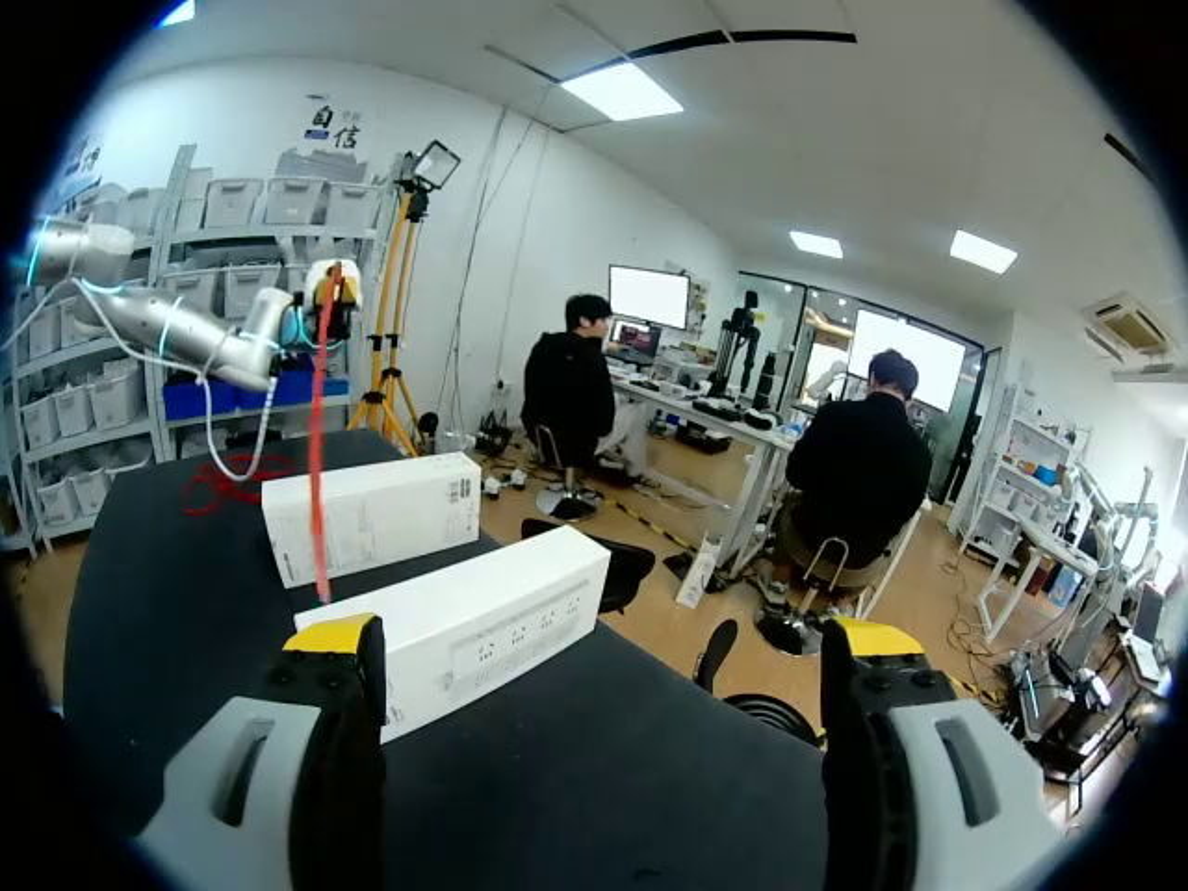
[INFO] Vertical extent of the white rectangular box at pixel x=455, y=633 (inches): 4.3
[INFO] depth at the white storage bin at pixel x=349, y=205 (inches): 50.0
